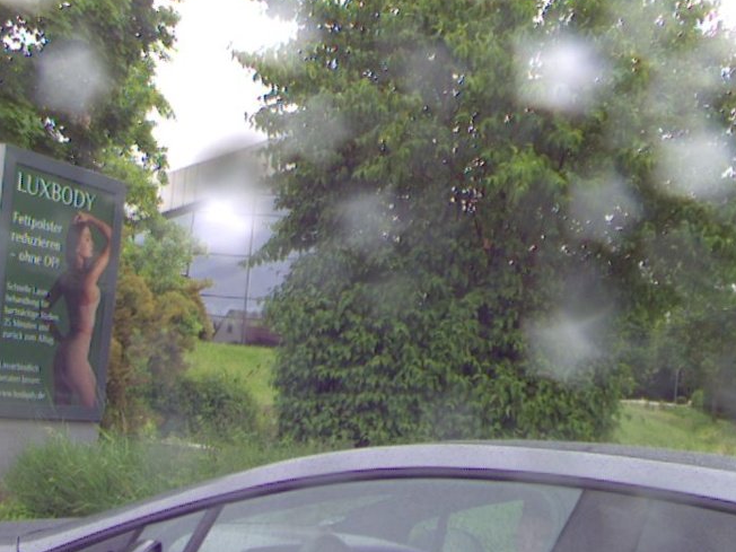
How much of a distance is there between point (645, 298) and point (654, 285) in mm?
108

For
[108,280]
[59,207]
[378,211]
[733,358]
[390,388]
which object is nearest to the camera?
[390,388]

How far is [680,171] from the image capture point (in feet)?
23.9

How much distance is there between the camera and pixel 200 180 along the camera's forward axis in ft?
199

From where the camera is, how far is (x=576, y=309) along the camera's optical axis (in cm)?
794

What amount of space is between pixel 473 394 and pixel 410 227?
117 cm

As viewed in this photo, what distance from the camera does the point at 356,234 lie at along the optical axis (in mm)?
8087

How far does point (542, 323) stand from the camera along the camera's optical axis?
7.59 m

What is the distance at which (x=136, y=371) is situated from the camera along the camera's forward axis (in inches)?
389

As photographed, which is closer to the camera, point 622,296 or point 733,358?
point 622,296

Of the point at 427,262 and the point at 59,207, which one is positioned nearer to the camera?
the point at 427,262

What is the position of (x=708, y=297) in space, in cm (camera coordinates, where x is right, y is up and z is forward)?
(228, -16, 776)

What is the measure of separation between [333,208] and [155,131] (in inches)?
724

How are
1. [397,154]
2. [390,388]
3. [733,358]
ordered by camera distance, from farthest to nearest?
[733,358], [390,388], [397,154]

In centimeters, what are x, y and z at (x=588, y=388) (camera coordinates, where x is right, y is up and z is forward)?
(151, -76, 780)

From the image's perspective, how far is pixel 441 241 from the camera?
7.47 meters

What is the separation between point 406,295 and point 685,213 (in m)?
1.91

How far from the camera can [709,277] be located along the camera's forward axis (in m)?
7.52

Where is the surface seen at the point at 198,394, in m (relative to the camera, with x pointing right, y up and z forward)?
(-3.80, -2.55, 24.56)

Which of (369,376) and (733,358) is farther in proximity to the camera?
(733,358)

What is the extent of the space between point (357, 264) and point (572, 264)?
4.84 feet

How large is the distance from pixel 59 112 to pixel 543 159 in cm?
798

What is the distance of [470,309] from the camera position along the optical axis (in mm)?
7423
